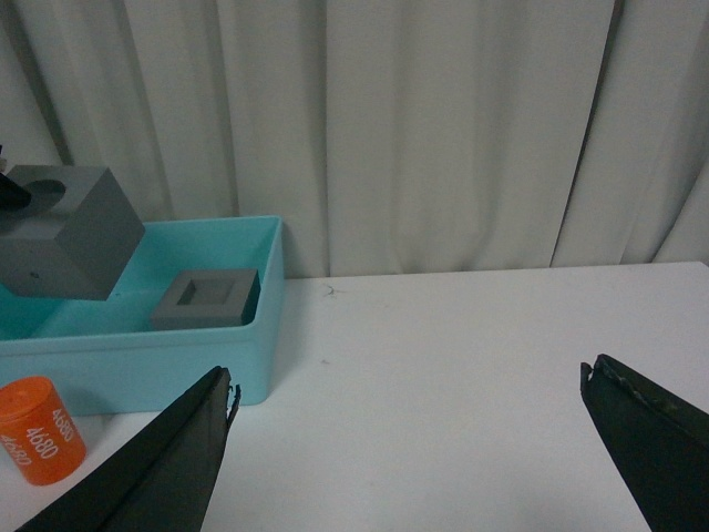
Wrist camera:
Q1. Am I to the right of the square-recess cube at (203, 298), meaning I should slide left? Yes or no?
A1. yes

Q2. Say whether the cylinder at (40, 438) is less than 0.2 m from the pincer tips. Yes or no?
A2. no

Q3. Is the blue box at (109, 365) located at the right of the gripper, in this picture? Yes or no?
A3. no

